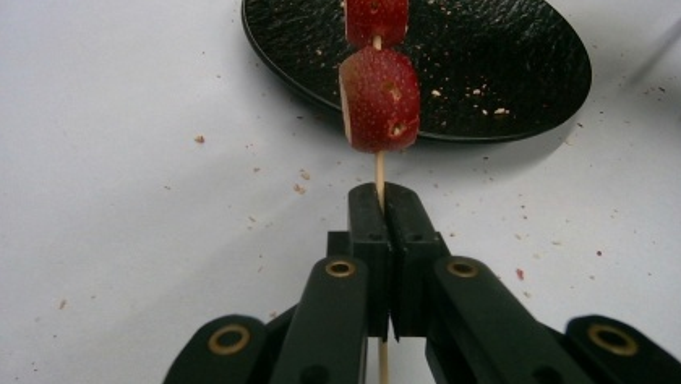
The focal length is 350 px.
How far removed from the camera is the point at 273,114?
183mm

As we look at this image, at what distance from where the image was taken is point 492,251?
15.0cm

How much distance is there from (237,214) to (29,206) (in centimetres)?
8.0

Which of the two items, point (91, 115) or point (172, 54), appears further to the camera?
point (172, 54)

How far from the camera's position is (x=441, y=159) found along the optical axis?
178 millimetres

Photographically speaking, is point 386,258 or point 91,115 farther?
point 91,115

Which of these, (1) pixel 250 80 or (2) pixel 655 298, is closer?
(2) pixel 655 298

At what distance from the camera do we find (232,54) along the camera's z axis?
0.207 meters

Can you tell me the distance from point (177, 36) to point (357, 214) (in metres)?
0.188

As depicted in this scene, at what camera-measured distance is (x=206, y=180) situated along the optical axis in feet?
0.507

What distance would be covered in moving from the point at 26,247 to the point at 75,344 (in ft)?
0.146

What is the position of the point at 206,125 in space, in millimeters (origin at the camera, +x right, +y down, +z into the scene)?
(-66, -33, 173)

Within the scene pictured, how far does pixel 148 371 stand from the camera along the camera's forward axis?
111 mm

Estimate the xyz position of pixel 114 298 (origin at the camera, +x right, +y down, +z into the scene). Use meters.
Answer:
(-0.079, 0.037, 0.122)

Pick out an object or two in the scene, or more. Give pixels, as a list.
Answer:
- thin wooden skewer [380,169]

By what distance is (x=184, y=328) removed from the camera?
0.119m

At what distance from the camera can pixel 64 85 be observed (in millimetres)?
178

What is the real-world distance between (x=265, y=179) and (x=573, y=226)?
144 mm
